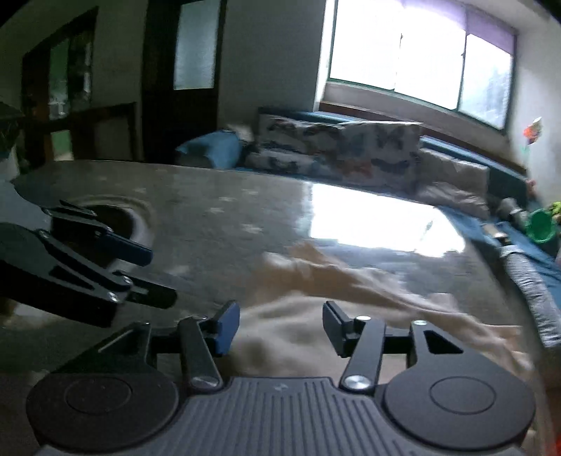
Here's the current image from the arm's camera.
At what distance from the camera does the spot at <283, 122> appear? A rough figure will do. approximately 168 cm
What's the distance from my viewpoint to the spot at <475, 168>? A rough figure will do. approximately 145 cm
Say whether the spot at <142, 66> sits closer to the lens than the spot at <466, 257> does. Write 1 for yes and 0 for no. 0
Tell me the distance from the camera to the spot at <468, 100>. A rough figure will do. approximately 192 cm
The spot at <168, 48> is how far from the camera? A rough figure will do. approximately 192 cm
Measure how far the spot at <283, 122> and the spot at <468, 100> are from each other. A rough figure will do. approximately 210 cm
